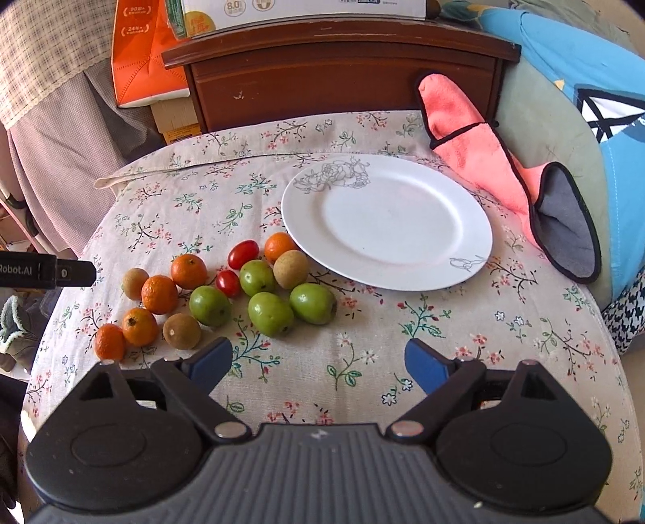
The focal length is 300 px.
1. If I'm looking through this camera, how far away is pixel column 156, row 324? Answer in a sentence.
The depth is 0.213 m.
2. quick q: pixel column 464, row 300 under 0.5 m from the cam?
yep
3. Camera distance of pixel column 495, row 117? Tell me briefly.
About 0.370 m.
4. Is pixel column 471, row 167 less than 0.6 m away from where the picture was taken?
yep
5. Can you tell if pixel column 276, row 109 is more than 0.16 m away from the camera?
yep
